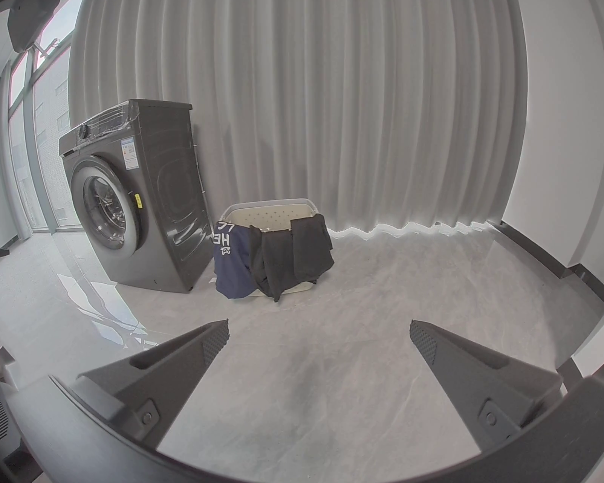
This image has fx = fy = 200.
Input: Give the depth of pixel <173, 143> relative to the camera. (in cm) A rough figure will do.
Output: 70 centimeters
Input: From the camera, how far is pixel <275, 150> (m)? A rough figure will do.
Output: 1.00 meters
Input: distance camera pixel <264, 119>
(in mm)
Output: 956 millimeters
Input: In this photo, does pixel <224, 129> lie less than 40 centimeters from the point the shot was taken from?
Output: no
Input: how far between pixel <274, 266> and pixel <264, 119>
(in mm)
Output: 808 millimeters
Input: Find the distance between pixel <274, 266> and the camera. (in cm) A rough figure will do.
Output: 70 centimeters
